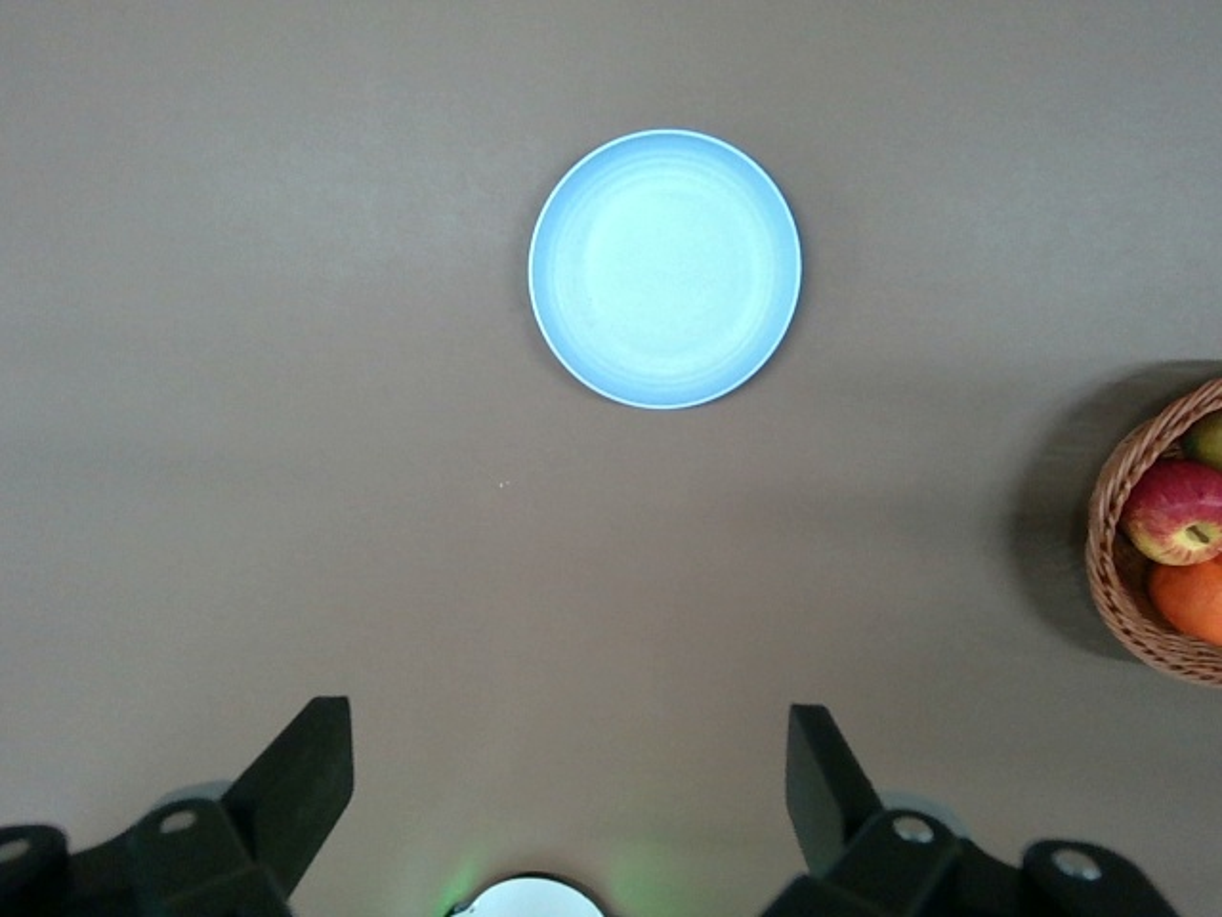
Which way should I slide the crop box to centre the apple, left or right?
right
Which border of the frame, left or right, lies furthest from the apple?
left
